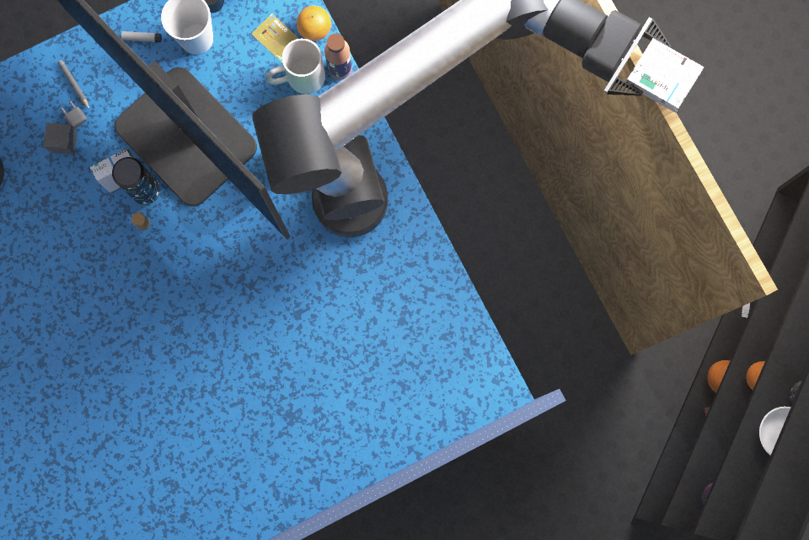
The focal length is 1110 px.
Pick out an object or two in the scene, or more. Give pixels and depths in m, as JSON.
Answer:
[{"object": "pen", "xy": [73, 83], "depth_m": 1.998}, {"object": "cup", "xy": [189, 24], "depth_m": 2.019}]

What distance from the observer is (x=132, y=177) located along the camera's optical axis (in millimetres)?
1843

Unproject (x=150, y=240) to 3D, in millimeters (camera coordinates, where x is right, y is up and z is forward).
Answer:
(-447, 53, 1962)

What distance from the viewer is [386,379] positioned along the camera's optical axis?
1.922m

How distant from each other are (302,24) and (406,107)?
85.4cm

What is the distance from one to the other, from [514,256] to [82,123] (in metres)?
1.156

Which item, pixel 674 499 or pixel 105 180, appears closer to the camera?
pixel 105 180

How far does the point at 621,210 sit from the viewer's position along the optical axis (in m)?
2.199

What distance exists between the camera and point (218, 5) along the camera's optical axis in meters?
2.013

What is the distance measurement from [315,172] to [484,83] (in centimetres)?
134.9

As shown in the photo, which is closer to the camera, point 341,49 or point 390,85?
point 390,85

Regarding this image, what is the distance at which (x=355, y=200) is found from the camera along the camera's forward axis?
1754 mm

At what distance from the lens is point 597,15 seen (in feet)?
5.524

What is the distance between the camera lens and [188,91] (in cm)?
199.6

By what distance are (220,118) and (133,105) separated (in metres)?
0.158

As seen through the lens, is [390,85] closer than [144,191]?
Yes

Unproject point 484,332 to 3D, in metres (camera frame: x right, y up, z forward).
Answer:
(0.140, -0.109, 1.935)

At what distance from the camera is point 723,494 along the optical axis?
6.904ft
